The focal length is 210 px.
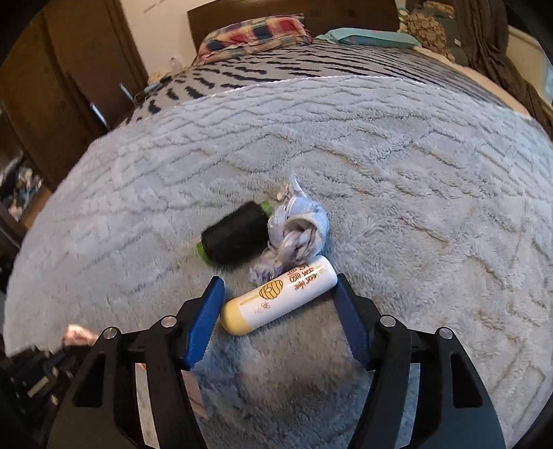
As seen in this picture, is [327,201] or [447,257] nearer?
[447,257]

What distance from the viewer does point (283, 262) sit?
0.112m

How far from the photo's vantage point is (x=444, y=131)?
180 mm

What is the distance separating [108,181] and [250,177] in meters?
0.246

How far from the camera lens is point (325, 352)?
0.092 metres

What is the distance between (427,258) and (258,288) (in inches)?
4.03

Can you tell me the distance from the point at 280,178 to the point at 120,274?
16.1cm

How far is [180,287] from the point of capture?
0.131 m

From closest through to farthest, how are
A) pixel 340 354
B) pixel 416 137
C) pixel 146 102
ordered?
pixel 340 354 < pixel 416 137 < pixel 146 102

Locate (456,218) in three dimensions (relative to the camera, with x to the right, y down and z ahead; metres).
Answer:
(0.133, -0.005, 0.116)

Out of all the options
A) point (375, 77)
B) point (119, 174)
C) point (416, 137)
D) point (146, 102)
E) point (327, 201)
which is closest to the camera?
point (327, 201)

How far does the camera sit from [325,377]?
0.276ft

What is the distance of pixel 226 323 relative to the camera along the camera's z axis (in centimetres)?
9.8

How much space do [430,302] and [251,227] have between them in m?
0.115

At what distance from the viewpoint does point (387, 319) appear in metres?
0.075

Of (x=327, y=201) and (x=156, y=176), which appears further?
(x=156, y=176)

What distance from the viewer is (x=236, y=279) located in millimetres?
128

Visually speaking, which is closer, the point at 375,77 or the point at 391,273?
the point at 391,273

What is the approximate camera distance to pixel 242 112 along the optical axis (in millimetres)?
286

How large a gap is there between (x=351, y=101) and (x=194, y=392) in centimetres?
34.4

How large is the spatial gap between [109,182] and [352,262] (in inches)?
13.31

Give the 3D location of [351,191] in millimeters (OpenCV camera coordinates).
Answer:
(55, -24, 150)

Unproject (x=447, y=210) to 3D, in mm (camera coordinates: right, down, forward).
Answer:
(127, -11, 122)
